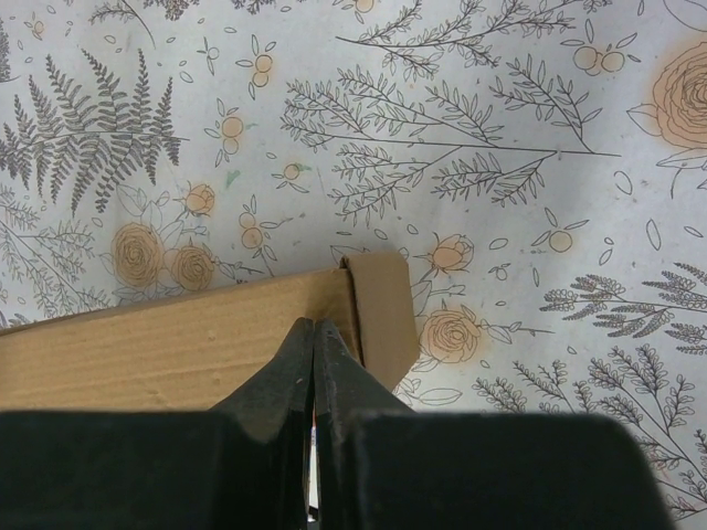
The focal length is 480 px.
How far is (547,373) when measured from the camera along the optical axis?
222 millimetres

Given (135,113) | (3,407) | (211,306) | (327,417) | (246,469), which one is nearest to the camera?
(246,469)

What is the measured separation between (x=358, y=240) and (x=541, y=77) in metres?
0.108

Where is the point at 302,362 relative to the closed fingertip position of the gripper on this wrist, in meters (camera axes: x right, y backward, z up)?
(0.001, 0.046, -0.001)

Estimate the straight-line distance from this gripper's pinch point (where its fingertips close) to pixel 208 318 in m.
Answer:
0.039

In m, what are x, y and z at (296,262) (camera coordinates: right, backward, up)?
(-0.031, -0.252, 0.001)

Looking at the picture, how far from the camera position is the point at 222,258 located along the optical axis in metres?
0.264

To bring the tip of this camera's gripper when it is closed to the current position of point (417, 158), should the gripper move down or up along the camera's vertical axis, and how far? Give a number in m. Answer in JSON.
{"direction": "up", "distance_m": 0.070}

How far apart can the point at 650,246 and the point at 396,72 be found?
0.442ft

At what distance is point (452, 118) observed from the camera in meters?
0.224

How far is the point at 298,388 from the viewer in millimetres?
88

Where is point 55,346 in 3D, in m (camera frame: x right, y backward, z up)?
(-0.120, -0.182, -0.033)

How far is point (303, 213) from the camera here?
248 mm

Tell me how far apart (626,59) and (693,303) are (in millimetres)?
103

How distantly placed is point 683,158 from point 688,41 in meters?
0.045

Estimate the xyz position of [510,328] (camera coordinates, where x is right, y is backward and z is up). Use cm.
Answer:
(7.2, -22.5, -2.9)

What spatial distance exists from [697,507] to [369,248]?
17.9cm

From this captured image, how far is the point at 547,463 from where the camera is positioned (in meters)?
0.032

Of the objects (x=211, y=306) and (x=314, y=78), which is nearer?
(x=211, y=306)

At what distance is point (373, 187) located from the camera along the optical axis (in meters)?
0.237

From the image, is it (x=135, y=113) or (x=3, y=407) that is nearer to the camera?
(x=3, y=407)

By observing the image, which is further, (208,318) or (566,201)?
(566,201)

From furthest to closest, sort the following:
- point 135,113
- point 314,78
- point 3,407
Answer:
point 135,113, point 314,78, point 3,407

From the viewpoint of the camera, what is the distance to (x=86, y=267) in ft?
0.958

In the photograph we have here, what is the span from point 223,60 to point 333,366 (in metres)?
0.213

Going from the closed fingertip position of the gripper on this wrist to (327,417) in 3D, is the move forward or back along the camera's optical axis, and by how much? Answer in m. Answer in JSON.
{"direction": "back", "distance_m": 0.075}

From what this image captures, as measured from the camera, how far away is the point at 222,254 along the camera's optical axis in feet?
0.865
